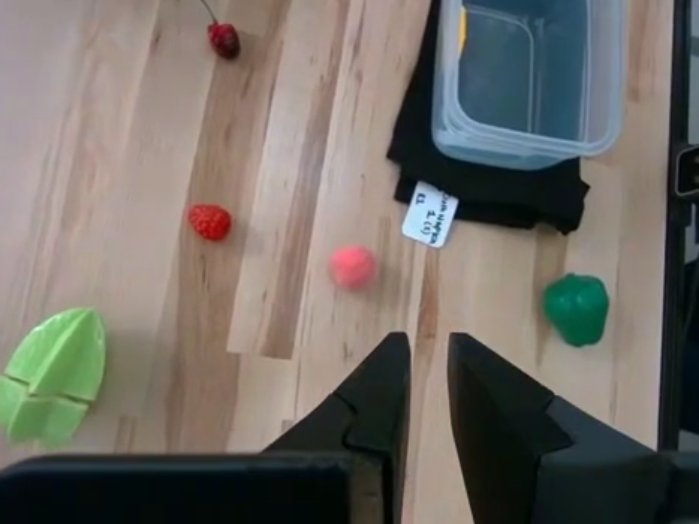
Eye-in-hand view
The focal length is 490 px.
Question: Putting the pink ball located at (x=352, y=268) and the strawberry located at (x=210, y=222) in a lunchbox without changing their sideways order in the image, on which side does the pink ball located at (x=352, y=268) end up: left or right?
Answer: right

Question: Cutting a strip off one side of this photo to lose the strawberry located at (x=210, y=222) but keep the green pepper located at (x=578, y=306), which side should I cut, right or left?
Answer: left

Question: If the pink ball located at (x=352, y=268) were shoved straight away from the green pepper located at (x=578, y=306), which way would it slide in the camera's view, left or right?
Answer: left

